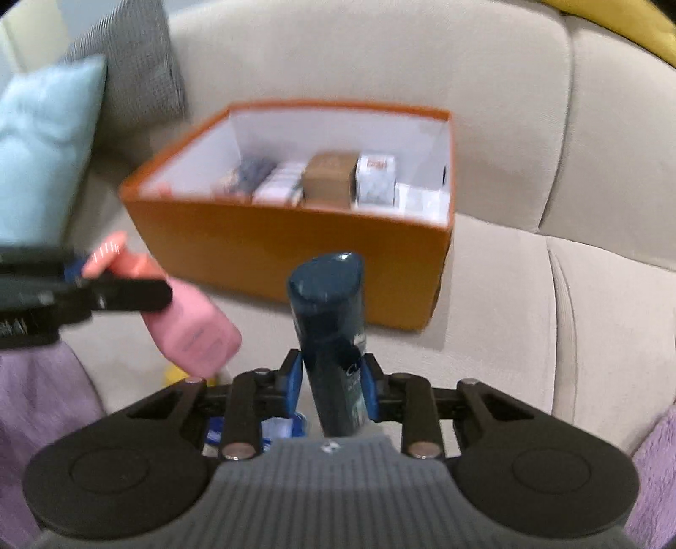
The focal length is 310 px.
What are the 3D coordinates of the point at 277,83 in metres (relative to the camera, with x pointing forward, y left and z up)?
(0.334, 0.073, 0.263)

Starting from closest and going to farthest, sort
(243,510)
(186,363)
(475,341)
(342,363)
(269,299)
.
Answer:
(243,510)
(342,363)
(186,363)
(475,341)
(269,299)

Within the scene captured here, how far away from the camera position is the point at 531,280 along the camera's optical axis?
271 millimetres

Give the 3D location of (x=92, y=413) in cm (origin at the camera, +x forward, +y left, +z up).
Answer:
(23.3, 25.5, -13.3)

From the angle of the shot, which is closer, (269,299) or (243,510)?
(243,510)

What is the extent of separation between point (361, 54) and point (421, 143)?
0.130m

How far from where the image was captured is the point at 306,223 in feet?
0.630

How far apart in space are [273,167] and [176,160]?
14.3 cm

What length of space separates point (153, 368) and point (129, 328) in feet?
0.233

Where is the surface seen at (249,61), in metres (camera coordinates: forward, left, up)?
(0.323, 0.114, 0.303)

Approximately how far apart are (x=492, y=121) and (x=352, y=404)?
331mm

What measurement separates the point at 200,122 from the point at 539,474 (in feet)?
1.714

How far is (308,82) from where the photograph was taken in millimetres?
323

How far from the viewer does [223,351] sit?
0.560 ft

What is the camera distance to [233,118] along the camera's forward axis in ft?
1.201

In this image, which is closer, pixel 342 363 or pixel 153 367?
pixel 342 363

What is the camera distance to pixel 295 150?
1.257 feet

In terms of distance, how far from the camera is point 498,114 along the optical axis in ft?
0.901

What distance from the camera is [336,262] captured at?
4.22 inches

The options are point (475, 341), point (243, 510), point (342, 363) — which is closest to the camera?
point (243, 510)

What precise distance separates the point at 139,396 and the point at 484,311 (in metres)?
0.343

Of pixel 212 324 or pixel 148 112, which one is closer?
pixel 212 324

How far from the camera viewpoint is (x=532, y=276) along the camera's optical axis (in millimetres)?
274
